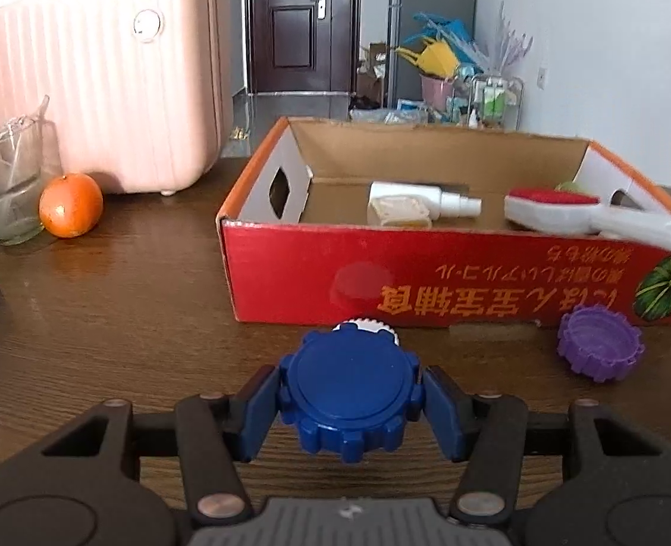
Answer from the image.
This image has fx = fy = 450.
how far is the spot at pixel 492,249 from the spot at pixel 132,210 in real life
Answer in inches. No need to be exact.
13 inches
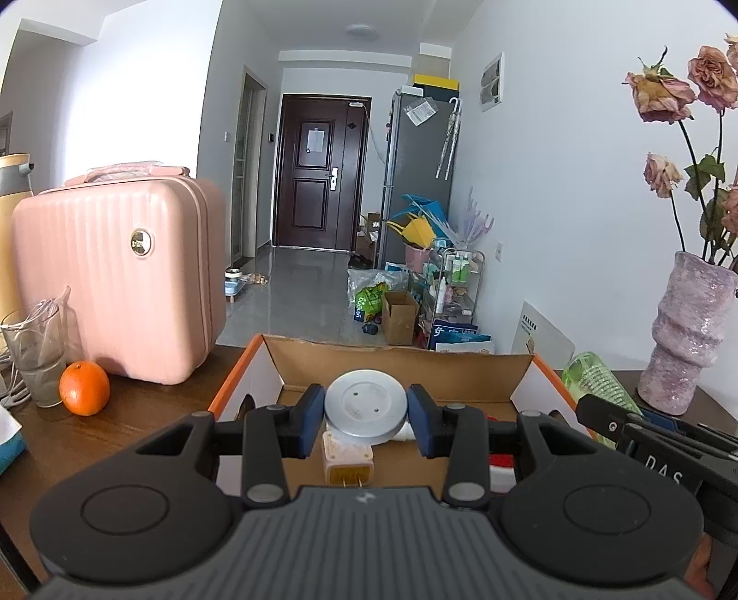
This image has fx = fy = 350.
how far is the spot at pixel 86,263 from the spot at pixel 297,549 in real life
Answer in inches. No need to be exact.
15 inches
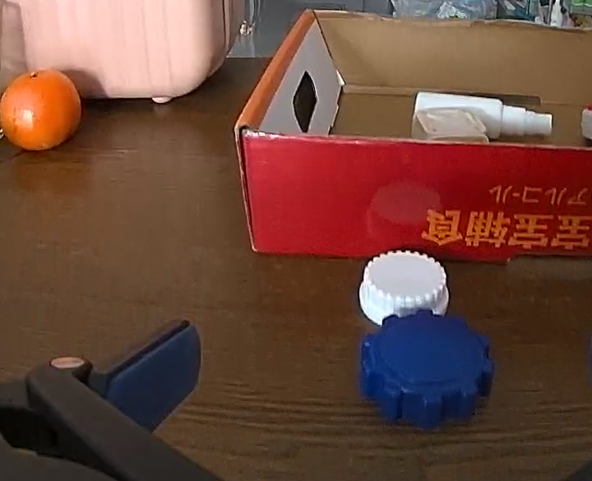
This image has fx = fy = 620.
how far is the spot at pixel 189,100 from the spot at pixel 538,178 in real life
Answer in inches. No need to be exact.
12 inches
